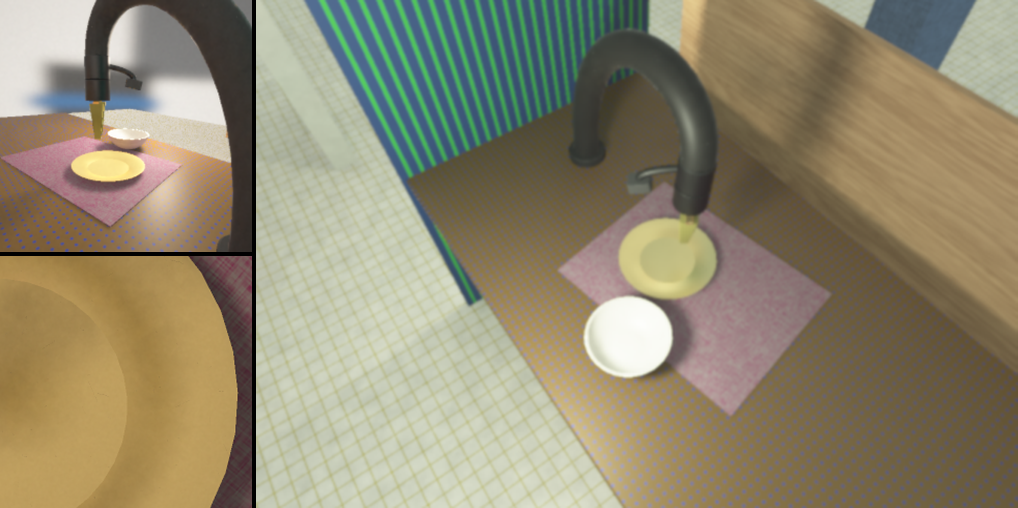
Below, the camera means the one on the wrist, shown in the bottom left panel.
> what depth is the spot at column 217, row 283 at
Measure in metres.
About 0.238 metres.
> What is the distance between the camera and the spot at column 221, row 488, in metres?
0.258 metres.
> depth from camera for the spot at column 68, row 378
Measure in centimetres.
I'd estimate 22.6 centimetres.
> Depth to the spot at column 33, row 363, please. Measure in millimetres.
Somewhere near 221 millimetres.
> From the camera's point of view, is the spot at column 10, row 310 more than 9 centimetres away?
yes
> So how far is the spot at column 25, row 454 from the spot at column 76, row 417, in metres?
0.028 metres or so.
